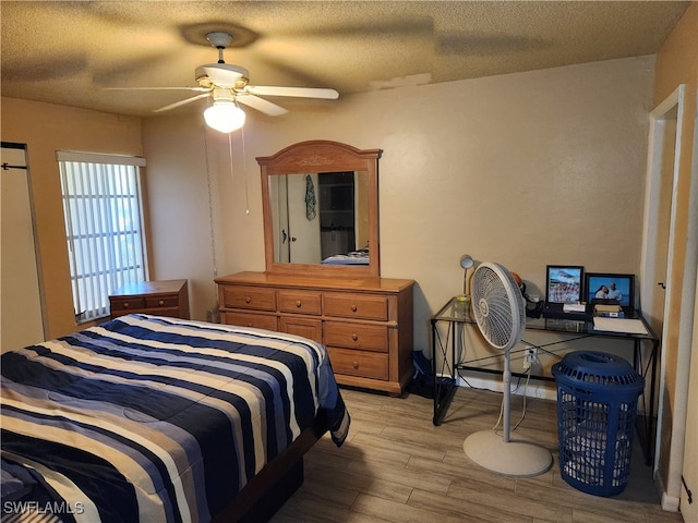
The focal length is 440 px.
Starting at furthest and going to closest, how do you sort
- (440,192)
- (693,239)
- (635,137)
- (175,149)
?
(175,149)
(440,192)
(635,137)
(693,239)

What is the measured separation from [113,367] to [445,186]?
2.51 m

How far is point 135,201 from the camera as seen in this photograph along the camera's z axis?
15.0ft

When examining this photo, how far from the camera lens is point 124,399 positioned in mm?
1726

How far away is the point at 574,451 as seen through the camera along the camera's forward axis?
230cm

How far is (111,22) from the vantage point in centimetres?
211

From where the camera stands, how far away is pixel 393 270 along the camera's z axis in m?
3.66

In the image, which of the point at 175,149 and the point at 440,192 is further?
the point at 175,149

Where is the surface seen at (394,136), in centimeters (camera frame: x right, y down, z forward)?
(36, -99, 351)

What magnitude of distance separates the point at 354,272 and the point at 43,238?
8.66 ft

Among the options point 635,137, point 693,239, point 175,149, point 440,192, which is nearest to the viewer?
point 693,239

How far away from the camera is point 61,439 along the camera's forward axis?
141 cm

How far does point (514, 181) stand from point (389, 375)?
169 cm

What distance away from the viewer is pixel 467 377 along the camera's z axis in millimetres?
3523

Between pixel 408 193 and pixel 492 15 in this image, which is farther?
pixel 408 193

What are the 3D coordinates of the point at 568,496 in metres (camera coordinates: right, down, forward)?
(1.11, 1.19, 2.22)

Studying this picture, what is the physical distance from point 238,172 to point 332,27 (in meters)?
2.20

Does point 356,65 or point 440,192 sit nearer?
point 356,65

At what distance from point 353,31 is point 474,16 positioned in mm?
600

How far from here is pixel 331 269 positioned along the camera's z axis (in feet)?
12.5

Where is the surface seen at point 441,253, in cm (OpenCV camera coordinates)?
(73, -6, 347)

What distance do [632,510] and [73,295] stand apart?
438 cm

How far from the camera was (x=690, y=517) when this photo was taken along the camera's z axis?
1.92 m
